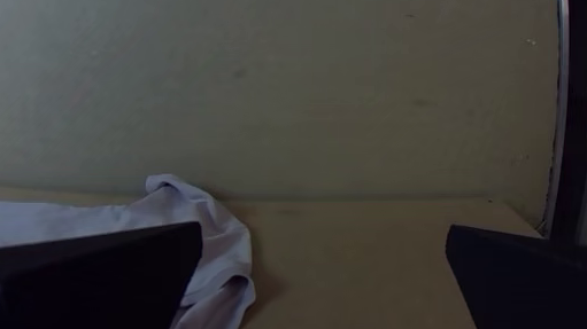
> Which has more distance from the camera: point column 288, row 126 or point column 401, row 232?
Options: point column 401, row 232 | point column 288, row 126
point column 288, row 126
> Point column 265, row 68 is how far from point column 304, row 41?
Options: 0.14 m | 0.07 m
0.07 m
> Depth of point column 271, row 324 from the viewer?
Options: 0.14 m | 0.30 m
0.30 m
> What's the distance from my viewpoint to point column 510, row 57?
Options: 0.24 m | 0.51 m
0.51 m
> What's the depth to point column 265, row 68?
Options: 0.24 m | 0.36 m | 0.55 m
0.55 m
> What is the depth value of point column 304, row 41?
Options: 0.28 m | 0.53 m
0.53 m
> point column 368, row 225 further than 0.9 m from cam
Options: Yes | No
No
